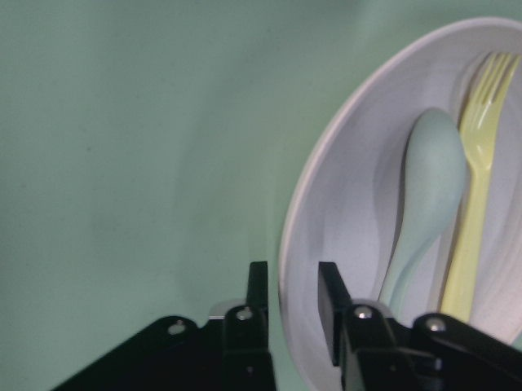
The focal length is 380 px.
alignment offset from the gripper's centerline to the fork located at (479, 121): 95 mm right, 67 mm up
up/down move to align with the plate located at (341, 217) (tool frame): 23 mm up
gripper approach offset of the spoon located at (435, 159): 35 mm
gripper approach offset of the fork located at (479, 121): 52 mm
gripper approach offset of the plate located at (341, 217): 26 mm
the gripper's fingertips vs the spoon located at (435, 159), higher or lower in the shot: lower
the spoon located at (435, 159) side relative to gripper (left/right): right
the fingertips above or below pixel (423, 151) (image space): below
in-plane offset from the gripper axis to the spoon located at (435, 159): 68 mm right, 50 mm up
